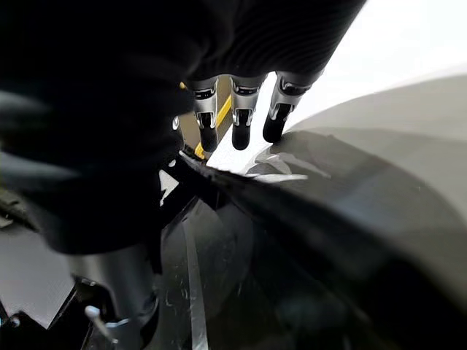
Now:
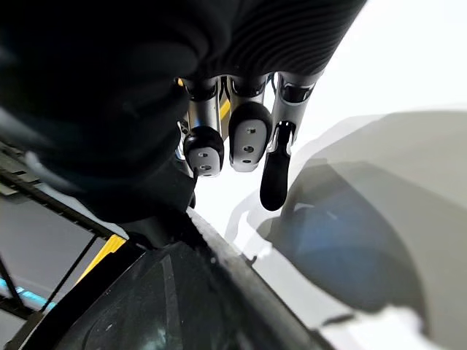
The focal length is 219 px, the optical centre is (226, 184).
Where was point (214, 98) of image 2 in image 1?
on the gripper
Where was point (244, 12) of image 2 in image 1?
on the gripper
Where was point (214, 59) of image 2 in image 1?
on the gripper
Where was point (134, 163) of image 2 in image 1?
on the gripper
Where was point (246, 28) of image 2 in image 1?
on the gripper
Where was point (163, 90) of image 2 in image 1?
on the gripper
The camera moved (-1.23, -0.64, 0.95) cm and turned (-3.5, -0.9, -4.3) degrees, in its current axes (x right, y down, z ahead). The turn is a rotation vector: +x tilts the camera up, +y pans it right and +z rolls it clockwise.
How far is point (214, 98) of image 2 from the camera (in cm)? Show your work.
Match in image 1: it moves with the camera, so can't triangulate
Depth by eye ≈ 9.5 cm
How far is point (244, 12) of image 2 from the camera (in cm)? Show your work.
Match in image 1: it moves with the camera, so can't triangulate
Depth by eye ≈ 4.7 cm
